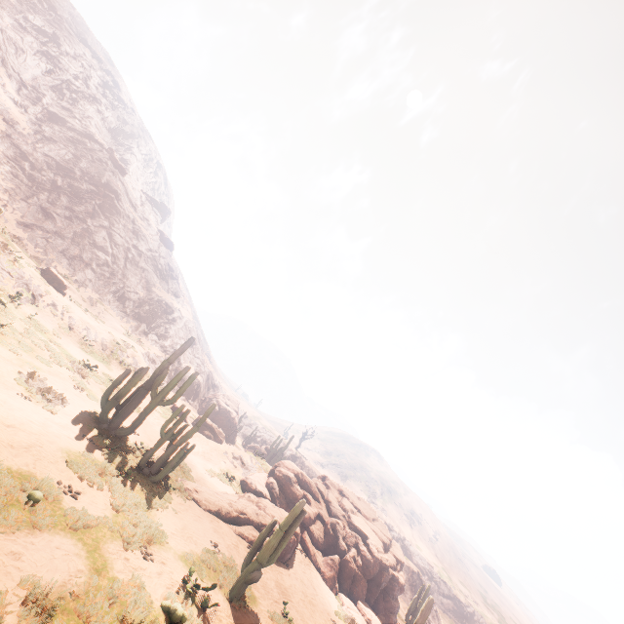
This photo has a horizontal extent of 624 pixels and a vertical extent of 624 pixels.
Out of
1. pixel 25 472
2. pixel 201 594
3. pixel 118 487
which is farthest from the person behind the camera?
pixel 118 487

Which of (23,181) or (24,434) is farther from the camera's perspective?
(23,181)

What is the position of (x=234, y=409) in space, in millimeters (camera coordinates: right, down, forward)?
(-11948, 14954, 48094)

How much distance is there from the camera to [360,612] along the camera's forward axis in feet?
57.3

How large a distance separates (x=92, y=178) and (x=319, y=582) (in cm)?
5452

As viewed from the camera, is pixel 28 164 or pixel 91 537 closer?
pixel 91 537

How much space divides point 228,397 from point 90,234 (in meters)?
29.7

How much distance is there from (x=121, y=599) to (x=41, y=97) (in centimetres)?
6953

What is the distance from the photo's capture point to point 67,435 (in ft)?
37.2

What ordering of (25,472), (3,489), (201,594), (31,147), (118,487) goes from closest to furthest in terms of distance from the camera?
(3,489), (25,472), (201,594), (118,487), (31,147)

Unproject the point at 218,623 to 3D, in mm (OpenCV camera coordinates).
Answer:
(-2537, 8487, 8500)

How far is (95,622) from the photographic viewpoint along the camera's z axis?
5840mm

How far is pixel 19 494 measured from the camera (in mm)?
7039

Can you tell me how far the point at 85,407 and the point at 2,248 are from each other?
44.0 feet

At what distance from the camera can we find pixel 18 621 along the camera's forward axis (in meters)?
5.02

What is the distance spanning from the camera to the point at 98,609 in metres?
6.08

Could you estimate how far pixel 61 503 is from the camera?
26.0ft

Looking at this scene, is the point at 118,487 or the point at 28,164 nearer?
the point at 118,487

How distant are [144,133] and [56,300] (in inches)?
2665

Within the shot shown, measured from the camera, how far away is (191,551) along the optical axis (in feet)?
34.5

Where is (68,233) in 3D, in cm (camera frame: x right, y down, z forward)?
(-2875, -928, 3688)

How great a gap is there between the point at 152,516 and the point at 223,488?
988 cm

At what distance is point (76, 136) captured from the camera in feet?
162
